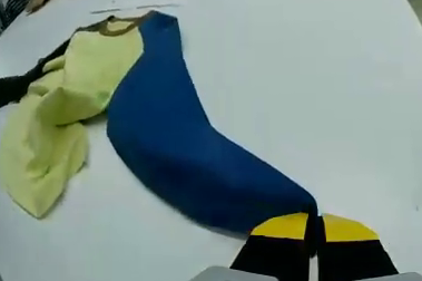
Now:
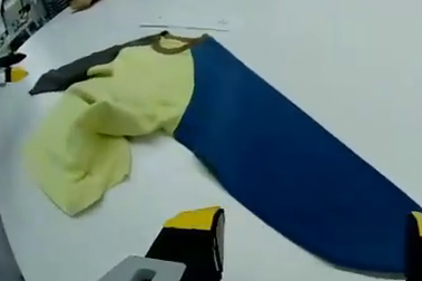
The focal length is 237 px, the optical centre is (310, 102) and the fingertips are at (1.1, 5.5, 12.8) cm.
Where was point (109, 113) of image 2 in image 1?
[63, 99]
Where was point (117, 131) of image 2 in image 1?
[72, 117]
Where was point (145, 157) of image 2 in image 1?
[100, 138]
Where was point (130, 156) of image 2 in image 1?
[86, 141]
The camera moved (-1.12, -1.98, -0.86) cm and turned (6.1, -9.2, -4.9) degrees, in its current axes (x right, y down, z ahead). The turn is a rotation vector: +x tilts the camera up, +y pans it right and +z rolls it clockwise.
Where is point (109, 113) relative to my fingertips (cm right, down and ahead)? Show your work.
Match in image 1: (63, 99)
Lens distortion: too large to triangulate
Estimated depth ≈ 19.6 cm
Right of the camera ≈ -22.8 cm
Down from the camera ≈ 1.2 cm
Offset = (right, down, depth) − fingertips = (-22.8, 1.2, 19.6) − (1.1, 5.5, 12.8) = (-23.9, -4.3, 6.8) cm
Is that point where the fingertips would close? no
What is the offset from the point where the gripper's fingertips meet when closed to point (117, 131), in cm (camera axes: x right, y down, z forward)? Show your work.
Match in image 1: (72, 117)
Lens distortion: too large to triangulate
Estimated depth ≈ 20.7 cm
Right of the camera ≈ -22.6 cm
Down from the camera ≈ 3.3 cm
Offset = (right, down, depth) − fingertips = (-22.6, 3.3, 20.7) − (1.1, 5.5, 12.8) = (-23.7, -2.2, 7.9) cm
Is that point where the fingertips would close? no
